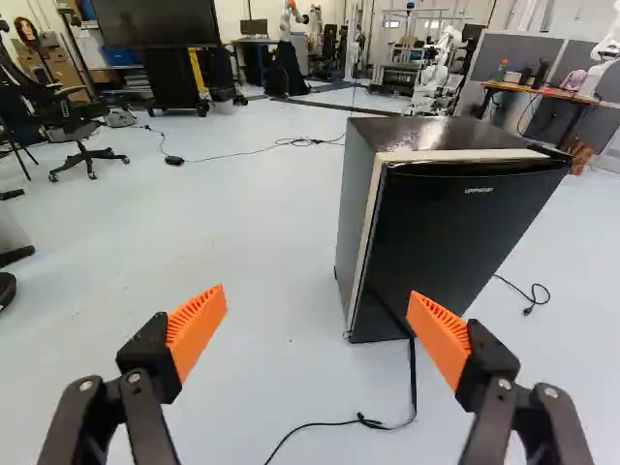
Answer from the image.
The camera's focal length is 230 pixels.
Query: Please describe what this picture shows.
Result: A gripper with two orange-padded fingers faces a black mini fridge on the pale floor of a workshop or laboratory, with robot arms, desks and a large screen in the background.
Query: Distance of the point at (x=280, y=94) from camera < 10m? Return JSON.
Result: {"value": true}
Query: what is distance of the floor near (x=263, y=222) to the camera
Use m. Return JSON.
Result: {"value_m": 1.65}
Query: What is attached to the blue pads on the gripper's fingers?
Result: The pads on the gripper's fingers are orange rather than blue, and they are attached to black mounts.
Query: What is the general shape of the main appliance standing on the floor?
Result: A rectangular box.
